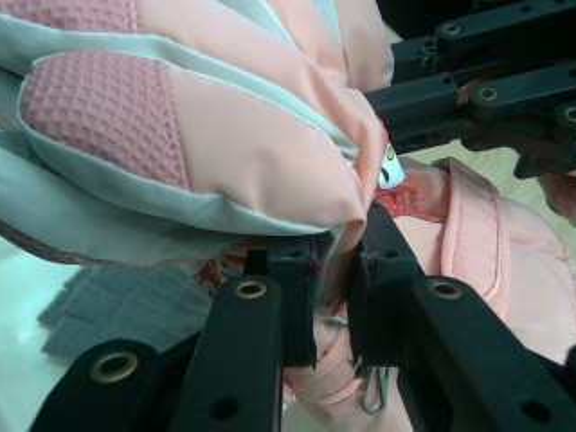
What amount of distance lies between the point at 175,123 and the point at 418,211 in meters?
0.09

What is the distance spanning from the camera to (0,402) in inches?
9.24

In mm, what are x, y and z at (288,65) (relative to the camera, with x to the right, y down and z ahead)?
(0, -29, 76)

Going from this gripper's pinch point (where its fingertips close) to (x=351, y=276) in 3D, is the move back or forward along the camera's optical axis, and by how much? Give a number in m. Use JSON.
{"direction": "back", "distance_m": 0.028}

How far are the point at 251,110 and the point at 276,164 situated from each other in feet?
0.04

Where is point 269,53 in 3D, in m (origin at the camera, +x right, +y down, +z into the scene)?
(-0.004, -0.031, 0.075)

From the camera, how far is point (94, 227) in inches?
2.90

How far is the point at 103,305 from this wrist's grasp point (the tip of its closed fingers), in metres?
0.23

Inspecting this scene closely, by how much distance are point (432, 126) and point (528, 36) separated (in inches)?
1.83

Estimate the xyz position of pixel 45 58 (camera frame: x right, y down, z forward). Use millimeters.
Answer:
(-40, -26, 65)

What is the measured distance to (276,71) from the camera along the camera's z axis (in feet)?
0.25

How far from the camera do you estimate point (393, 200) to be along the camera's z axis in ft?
0.42

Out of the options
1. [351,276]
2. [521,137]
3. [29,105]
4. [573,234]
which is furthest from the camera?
[573,234]

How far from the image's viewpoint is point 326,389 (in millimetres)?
101

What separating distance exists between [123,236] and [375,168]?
0.181 ft

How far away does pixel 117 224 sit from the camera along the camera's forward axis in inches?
2.97

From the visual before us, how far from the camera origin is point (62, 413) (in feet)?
0.16

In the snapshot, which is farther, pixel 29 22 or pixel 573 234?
pixel 573 234

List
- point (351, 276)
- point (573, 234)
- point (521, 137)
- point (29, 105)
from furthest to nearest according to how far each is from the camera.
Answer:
point (573, 234)
point (521, 137)
point (351, 276)
point (29, 105)

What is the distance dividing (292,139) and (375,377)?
0.216ft

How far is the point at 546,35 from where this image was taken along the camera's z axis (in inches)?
4.96

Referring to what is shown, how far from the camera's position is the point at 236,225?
77 millimetres

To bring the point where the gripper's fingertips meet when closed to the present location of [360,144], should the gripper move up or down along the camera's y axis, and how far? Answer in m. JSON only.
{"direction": "up", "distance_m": 0.023}

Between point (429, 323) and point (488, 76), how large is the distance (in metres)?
0.11

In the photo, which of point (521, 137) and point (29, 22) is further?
point (521, 137)

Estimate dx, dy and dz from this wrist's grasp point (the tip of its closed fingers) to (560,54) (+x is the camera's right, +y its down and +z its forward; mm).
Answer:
(82, -62, 16)
